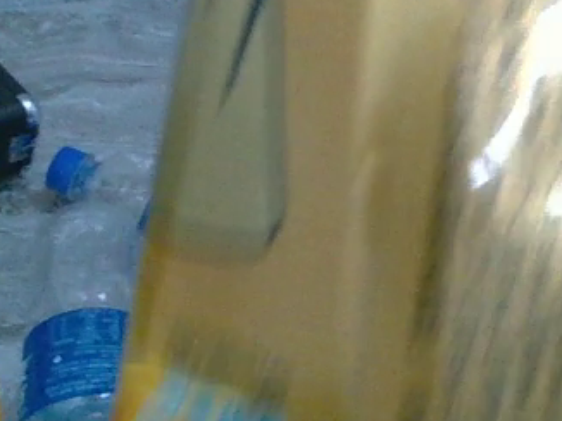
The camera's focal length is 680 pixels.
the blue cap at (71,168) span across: 28 millimeters
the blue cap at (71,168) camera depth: 431 millimeters
